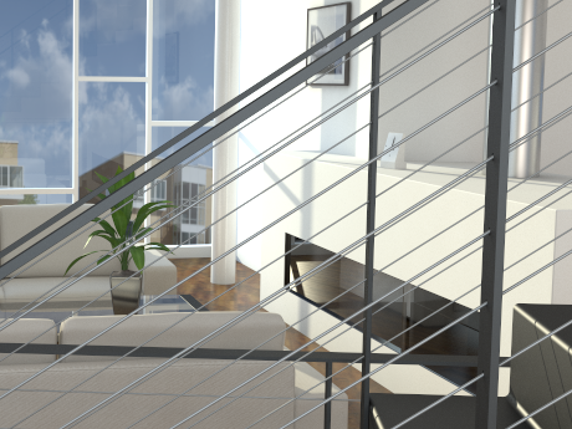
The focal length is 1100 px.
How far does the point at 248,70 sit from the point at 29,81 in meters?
1.44

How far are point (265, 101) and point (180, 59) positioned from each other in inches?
258

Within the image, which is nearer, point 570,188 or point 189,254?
point 570,188

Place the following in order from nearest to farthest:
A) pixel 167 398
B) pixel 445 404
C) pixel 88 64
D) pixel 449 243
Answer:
pixel 445 404, pixel 167 398, pixel 449 243, pixel 88 64

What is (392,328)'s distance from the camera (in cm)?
446

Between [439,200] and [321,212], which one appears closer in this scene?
[439,200]

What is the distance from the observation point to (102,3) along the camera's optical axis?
7203mm

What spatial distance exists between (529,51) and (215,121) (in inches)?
98.7

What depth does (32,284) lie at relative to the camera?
515cm

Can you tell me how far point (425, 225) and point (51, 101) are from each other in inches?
148

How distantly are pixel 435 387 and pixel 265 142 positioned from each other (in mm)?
3066

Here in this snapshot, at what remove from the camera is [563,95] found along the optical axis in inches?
208

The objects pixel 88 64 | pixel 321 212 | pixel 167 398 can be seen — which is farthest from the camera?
pixel 88 64

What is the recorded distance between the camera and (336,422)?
311 centimetres

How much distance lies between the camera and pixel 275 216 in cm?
573

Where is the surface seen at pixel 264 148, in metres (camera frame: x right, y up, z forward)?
(-0.14, 0.41, 6.89)

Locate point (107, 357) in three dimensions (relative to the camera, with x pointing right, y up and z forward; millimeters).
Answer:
(-484, -389, 2969)

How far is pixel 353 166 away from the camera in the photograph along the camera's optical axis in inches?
193

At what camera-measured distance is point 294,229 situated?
546 cm

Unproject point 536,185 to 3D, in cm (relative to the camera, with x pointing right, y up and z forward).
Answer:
(89, 10, 411)

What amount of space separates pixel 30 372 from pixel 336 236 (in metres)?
2.32

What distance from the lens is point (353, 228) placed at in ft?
15.6

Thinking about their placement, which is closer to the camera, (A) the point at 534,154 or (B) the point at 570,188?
(B) the point at 570,188
